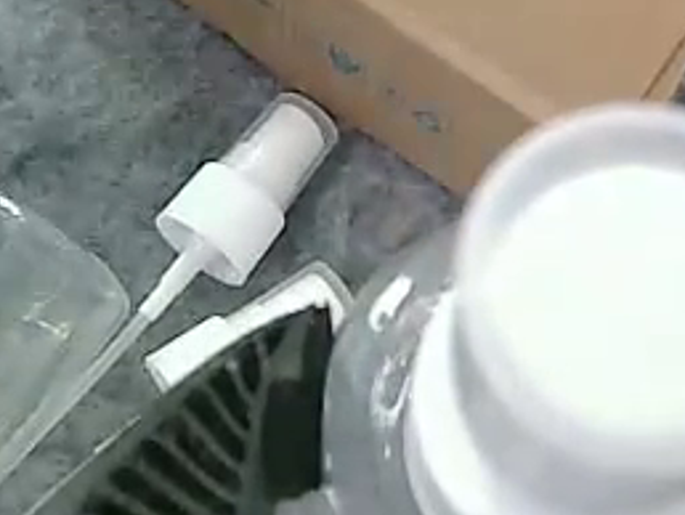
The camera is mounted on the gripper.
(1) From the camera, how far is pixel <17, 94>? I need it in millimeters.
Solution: 289 millimeters
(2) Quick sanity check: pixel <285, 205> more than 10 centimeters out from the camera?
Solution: yes
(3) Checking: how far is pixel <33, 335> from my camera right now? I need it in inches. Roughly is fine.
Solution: 11 inches
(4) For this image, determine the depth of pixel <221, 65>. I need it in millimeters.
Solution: 295 millimeters
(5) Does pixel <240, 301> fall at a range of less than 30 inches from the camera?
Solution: yes
